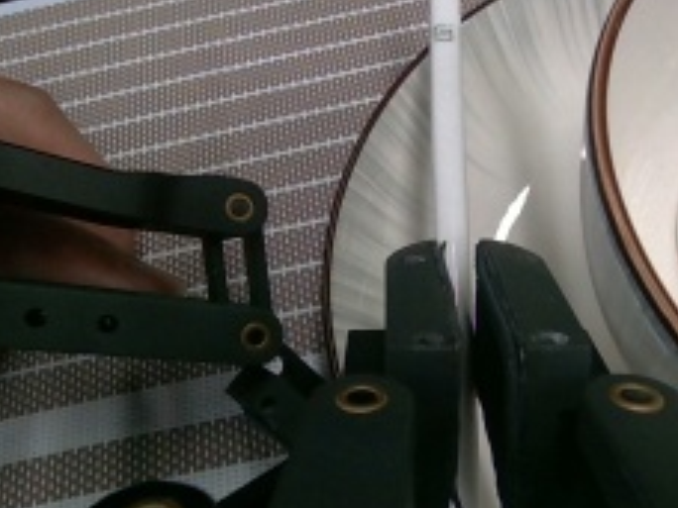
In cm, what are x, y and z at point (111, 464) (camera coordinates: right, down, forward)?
(-5.3, 4.9, 15.6)

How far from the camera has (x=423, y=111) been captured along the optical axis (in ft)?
0.50

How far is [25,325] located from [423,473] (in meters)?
0.06

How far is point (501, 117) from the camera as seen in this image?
0.518 feet

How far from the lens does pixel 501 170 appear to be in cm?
15.5

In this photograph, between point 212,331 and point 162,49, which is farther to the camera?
point 162,49

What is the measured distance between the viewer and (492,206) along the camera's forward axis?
152mm

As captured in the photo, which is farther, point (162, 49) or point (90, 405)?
point (162, 49)

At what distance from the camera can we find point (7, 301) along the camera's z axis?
10.1cm

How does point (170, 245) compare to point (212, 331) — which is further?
point (170, 245)

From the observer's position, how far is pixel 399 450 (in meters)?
0.06

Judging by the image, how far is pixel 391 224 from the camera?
0.14 m

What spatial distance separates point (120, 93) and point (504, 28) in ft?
0.41

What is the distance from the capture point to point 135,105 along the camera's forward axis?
21.1cm

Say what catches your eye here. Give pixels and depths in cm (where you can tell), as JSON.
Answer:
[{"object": "plate", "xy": [373, 259]}, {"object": "white chopstick", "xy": [447, 81], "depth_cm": 12.3}]

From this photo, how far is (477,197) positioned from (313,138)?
5.9 cm

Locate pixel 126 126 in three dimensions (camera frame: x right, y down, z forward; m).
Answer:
(-0.065, -0.040, 0.208)

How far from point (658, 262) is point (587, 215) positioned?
44 mm
